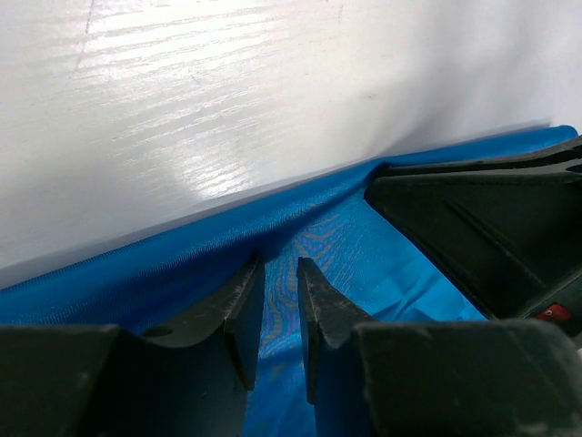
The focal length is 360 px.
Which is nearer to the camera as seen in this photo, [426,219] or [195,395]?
[195,395]

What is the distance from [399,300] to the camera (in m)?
0.24

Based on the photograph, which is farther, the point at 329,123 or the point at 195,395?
the point at 329,123

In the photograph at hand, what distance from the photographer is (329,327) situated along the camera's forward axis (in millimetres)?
76

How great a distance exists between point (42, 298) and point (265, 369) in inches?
4.20

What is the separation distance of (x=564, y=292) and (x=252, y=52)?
0.14m

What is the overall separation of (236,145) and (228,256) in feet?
0.14

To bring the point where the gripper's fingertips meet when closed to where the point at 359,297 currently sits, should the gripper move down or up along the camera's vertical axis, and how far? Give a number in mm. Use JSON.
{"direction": "down", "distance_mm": 26}

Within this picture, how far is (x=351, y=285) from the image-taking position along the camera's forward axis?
197 millimetres

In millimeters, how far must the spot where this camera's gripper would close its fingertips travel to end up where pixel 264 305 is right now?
23

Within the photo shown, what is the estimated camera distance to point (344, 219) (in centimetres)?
17.3

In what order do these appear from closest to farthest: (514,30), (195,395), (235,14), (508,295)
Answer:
(195,395)
(235,14)
(508,295)
(514,30)

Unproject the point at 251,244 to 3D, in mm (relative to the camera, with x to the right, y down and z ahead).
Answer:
(-17, 8, 141)

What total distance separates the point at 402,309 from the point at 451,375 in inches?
8.86

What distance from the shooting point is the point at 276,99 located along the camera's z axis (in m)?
0.13

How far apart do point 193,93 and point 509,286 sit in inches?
5.54

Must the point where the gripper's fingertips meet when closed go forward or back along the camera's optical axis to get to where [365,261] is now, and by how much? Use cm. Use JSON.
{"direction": "forward", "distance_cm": 4.7}

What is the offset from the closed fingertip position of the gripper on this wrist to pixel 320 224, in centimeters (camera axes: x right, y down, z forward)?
(1.8, -1.6, 1.5)

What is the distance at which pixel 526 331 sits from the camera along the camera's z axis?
0.03 metres

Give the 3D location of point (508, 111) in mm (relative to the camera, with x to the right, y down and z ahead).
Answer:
(149, -78, 244)

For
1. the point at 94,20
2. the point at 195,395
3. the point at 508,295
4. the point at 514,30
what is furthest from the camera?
the point at 514,30

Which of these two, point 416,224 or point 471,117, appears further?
point 471,117

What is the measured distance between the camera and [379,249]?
0.20 m

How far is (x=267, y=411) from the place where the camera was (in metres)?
0.19

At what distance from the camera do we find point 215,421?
0.253ft

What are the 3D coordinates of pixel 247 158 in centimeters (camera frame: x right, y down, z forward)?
(-1.7, -2.3, 12.9)

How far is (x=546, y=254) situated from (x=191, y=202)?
0.14 meters
